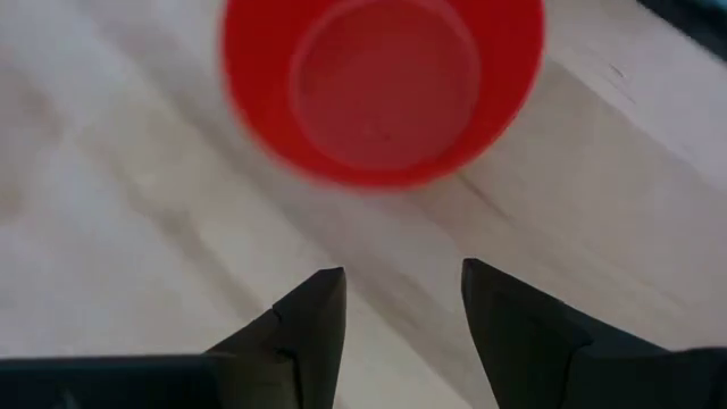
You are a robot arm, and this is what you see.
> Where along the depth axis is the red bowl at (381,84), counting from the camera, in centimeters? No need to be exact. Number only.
18
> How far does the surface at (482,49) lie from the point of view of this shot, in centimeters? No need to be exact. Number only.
17
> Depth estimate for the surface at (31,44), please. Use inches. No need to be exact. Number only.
8
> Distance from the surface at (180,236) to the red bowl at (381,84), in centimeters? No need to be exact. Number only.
13
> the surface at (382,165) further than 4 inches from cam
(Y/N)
Y
